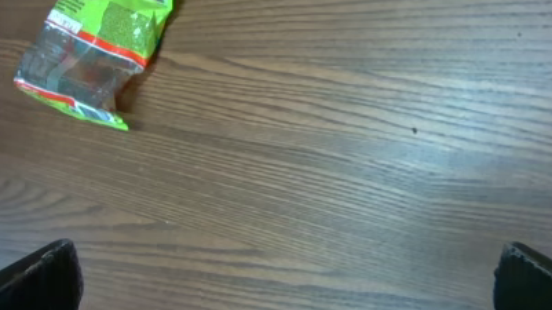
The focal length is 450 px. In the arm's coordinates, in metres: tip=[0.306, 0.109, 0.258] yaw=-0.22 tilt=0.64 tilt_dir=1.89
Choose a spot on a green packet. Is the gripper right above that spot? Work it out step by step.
Green packet: pixel (94, 47)
Spot straight below the gripper: (411, 183)
Offset right in the image: about -0.297 m
Offset up in the image: about 0.124 m
Image right, in the arm's axes = (cos(yaw), sin(yaw)) = (cos(-0.22), sin(-0.22)) = (0.976, -0.218)
Image up, in the arm's axes = (-sin(yaw), cos(yaw)) = (0.218, 0.976)
Move = offset right * image right + offset up * image up = -0.297 * (0.976, -0.218) + 0.124 * (0.218, 0.976) = (-0.263, 0.186) m
Target = tip + move = (0.306, 0.109) + (-0.263, 0.186) = (0.043, 0.295) m
Length of the move = sqrt((-0.263)^2 + 0.186^2) = 0.322 m
Lined up (within 0.02 m)? 0.322 >= 0.02, so no
